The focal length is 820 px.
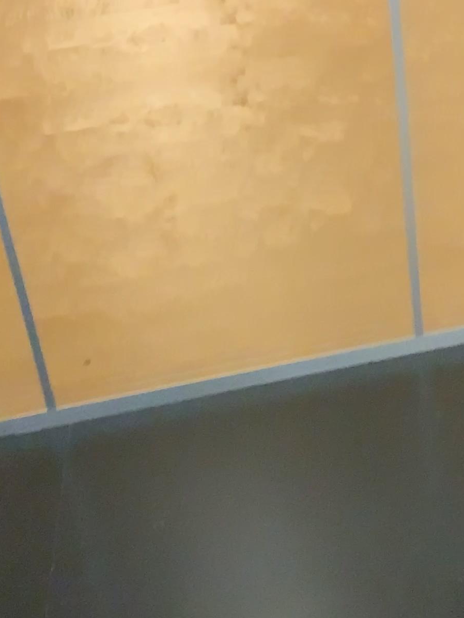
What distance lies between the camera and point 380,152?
3390 mm

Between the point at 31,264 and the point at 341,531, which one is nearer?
the point at 341,531

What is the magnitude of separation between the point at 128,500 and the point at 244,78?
1.65m

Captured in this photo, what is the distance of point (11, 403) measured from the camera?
349cm

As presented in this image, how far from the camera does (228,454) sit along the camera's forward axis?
2.97m

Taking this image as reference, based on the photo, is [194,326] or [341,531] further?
[194,326]

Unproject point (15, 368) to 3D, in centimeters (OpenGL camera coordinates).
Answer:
(-89, -25, -346)

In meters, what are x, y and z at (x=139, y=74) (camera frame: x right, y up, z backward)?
(-0.35, 0.89, -3.18)

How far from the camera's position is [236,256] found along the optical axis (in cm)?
344

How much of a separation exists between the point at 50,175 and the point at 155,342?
2.61 ft

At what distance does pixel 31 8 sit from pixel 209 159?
0.84m

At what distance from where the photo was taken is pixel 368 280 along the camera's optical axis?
11.6 ft

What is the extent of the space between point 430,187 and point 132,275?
130 cm

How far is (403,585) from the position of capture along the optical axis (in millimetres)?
2120

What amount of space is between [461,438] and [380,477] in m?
0.36

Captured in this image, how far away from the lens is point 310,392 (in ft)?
11.1

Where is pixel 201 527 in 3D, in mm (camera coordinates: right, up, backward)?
(-94, -680, -2544)

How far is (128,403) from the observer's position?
350 centimetres

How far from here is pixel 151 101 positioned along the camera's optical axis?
127 inches

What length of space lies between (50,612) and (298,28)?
2.26 m
